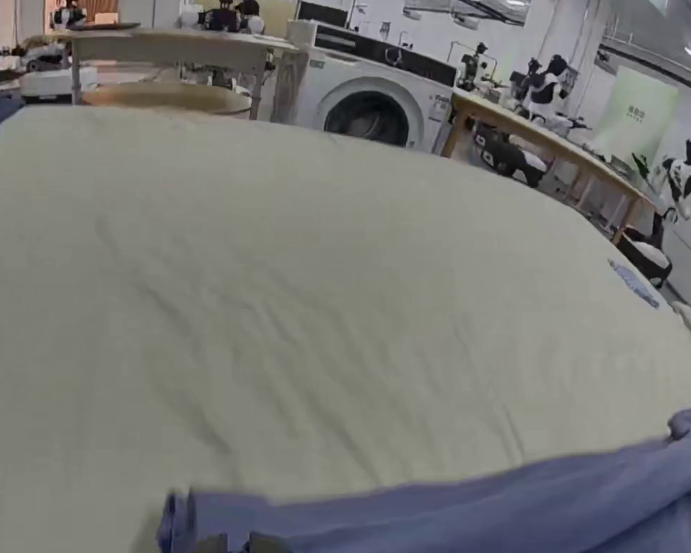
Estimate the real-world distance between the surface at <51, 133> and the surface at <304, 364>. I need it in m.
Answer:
I get 0.648 meters.
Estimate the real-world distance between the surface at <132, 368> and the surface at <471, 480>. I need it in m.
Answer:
I get 0.255 meters.
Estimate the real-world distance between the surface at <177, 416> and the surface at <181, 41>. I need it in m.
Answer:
I get 1.444 meters.
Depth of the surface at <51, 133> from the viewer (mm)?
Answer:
About 573 millimeters.
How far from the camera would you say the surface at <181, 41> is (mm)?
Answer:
Roughly 1227 millimeters.
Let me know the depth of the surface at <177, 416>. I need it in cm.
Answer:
Roughly 22.2 centimeters.
